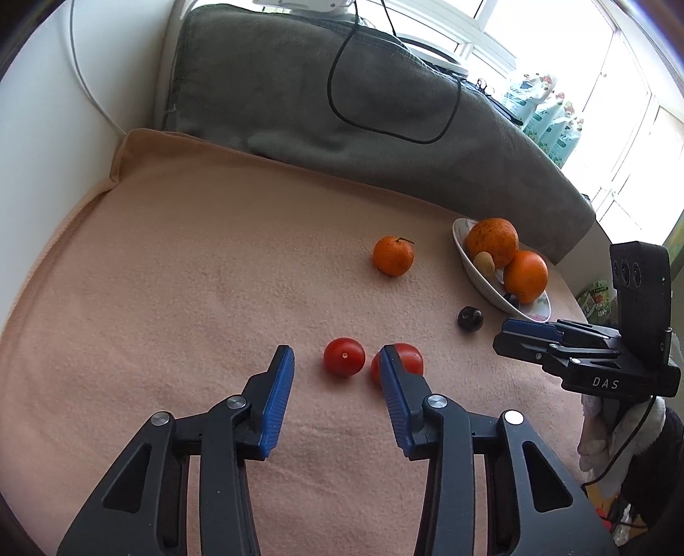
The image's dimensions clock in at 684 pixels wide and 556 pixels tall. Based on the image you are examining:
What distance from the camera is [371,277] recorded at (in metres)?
0.226

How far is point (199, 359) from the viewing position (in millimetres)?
129

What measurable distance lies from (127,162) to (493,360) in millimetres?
425

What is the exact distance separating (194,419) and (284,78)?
30.7cm

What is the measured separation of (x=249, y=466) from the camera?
100 mm

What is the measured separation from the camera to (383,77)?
8.37 inches

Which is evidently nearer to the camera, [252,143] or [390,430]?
[390,430]

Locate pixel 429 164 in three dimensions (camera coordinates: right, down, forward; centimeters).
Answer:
(11.4, -14.8, 28.6)

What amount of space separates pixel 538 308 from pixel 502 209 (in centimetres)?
18.2

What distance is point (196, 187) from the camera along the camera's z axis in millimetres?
224

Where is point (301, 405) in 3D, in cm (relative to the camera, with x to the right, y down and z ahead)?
(-2.0, 6.7, 13.3)

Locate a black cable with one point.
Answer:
(384, 132)

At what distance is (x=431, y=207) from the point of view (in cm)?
34.4

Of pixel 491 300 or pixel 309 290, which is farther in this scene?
pixel 491 300

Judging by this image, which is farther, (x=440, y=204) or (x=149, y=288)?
(x=440, y=204)

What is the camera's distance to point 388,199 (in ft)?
1.073

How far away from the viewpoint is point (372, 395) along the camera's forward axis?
5.95 inches

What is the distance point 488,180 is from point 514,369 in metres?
0.258

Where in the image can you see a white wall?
(51, 141)

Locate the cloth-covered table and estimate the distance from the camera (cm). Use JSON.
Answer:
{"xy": [170, 278], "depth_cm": 15.4}

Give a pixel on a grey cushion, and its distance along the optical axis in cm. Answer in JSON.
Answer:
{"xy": [324, 116], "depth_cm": 24.9}
